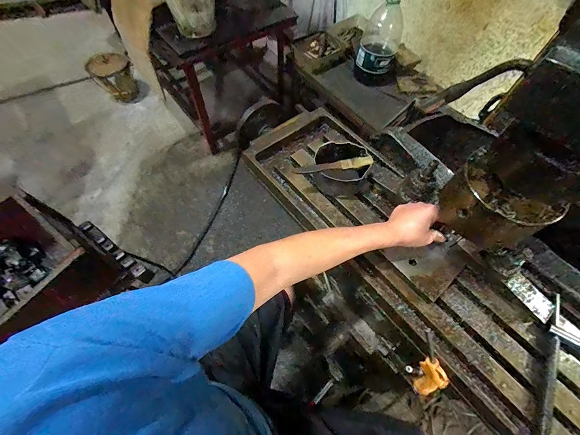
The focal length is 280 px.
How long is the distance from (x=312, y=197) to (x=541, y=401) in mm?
469

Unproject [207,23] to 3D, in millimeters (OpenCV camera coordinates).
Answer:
(-361, -842, 1200)

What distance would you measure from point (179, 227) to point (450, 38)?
1729 millimetres

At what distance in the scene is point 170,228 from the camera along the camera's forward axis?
1517mm

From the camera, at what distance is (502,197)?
0.342 m

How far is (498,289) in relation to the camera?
1.550 ft

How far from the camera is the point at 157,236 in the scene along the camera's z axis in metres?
1.480

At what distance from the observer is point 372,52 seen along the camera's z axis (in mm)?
1311

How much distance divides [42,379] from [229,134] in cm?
165.5

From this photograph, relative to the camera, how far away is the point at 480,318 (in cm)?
45.1

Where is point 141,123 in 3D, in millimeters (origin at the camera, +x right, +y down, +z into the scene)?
(-964, -612, 1795)

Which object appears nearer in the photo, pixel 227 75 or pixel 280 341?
pixel 280 341

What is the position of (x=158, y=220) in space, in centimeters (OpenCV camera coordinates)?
(-72.8, 1.5, 153.1)

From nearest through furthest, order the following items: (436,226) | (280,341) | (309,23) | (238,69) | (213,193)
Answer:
(436,226), (280,341), (213,193), (309,23), (238,69)

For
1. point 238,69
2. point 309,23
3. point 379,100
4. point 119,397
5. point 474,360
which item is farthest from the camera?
point 238,69

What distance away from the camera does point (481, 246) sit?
17.93 inches

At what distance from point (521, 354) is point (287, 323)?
444mm

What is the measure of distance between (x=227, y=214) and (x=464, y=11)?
4.994 ft

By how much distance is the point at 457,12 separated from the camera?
1311 mm

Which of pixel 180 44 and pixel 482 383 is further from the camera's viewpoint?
pixel 180 44

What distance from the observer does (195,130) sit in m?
1.775

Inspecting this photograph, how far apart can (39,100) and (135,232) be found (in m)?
1.198

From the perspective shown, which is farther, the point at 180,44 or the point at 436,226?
the point at 180,44
